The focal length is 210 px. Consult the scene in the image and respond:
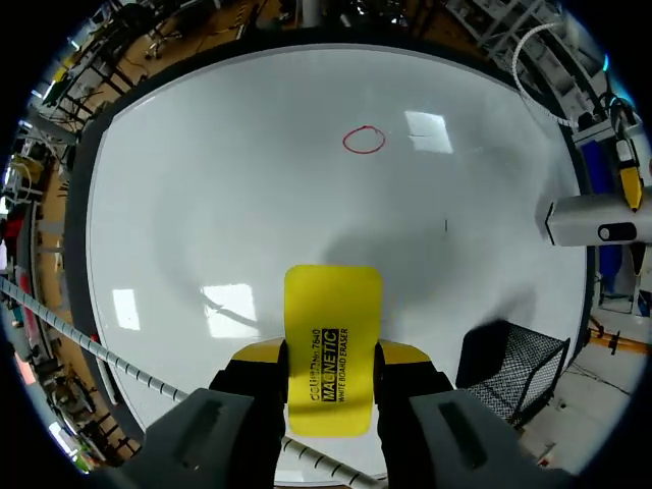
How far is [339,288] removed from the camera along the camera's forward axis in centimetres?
9.7

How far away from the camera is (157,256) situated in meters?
0.160

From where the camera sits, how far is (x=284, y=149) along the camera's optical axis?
169mm

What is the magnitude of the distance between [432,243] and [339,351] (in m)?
0.130

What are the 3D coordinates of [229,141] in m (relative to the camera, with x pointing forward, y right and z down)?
(0.166, -0.095, -0.101)

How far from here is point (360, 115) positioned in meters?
0.173

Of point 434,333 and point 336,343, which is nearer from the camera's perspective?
point 336,343

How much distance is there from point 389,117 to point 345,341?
0.641ft

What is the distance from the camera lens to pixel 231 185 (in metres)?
0.166

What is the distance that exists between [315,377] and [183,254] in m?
0.156

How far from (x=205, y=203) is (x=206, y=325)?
11.0 cm

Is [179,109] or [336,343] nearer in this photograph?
[336,343]

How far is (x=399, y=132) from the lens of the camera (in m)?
0.175

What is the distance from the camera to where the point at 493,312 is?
17.8 centimetres

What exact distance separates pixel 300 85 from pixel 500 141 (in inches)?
9.85

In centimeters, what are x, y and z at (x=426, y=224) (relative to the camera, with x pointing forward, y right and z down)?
(17.5, 8.3, -2.2)

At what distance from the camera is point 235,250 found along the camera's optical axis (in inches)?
6.50

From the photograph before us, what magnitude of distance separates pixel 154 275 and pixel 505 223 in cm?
37.6

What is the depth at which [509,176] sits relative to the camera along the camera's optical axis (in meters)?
0.183

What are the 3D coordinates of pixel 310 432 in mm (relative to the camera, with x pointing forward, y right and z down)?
(85, -11, 99)

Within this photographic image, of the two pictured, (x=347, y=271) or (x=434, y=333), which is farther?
(x=434, y=333)
